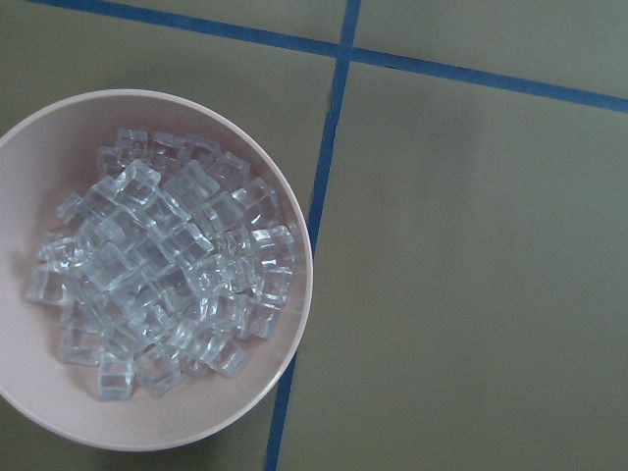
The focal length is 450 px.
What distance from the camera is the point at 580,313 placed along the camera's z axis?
354mm

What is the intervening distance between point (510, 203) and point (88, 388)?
32.5 centimetres

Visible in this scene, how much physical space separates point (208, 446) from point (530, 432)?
0.835 feet

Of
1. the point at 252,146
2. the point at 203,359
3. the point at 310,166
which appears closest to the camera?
the point at 252,146

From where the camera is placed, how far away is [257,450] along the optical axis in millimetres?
356

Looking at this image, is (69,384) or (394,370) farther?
(394,370)

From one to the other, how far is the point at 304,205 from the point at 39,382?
20.7 cm

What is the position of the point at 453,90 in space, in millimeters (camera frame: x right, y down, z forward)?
(104, -108, 341)

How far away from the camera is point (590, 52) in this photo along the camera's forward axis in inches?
13.40

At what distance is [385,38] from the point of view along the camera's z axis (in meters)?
0.337

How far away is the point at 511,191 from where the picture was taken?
0.346 meters

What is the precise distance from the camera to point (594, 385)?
358 millimetres

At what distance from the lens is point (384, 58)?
338 mm

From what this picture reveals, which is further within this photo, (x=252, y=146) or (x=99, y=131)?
(x=99, y=131)

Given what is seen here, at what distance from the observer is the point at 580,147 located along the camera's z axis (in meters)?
0.345

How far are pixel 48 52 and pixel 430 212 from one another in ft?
1.011

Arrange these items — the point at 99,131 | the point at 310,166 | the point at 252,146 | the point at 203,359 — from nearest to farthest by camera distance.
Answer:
the point at 252,146, the point at 99,131, the point at 203,359, the point at 310,166

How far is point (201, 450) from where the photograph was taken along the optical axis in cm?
35.6

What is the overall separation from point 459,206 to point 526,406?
0.550 ft

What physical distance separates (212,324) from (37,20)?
0.849 feet

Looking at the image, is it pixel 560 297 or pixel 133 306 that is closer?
pixel 133 306

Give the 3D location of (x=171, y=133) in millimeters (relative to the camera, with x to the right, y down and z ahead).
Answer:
(-93, -65, 293)

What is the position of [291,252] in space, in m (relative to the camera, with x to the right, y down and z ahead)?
(-0.015, 0.012, 0.289)
